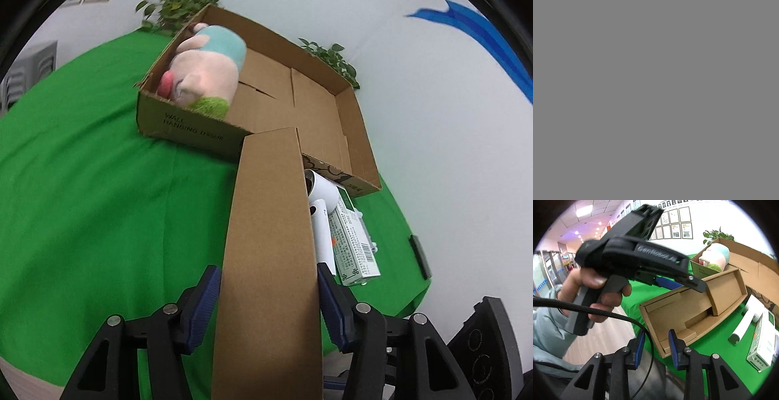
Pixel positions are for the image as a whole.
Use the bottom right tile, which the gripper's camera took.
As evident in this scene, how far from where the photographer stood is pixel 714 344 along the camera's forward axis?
152 millimetres

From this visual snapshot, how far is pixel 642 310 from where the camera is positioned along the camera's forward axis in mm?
120

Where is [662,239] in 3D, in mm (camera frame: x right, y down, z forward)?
(124, -1290, 1504)

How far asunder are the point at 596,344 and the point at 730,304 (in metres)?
1.359

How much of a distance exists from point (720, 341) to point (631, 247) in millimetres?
214

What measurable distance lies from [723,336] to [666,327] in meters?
0.135

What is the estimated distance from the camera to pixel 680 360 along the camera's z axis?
7.0cm

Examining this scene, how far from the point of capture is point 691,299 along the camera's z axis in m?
0.143

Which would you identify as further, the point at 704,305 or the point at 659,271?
the point at 704,305

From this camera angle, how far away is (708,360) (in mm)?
67

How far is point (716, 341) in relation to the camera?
0.513 feet

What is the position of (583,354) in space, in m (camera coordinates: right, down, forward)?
(-1.002, 0.669, 0.872)

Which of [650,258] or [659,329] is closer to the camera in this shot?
[650,258]

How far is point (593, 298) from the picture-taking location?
0.093 m

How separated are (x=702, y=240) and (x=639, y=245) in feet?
4.654

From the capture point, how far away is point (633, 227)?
72 millimetres

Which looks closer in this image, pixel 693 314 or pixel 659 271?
pixel 659 271
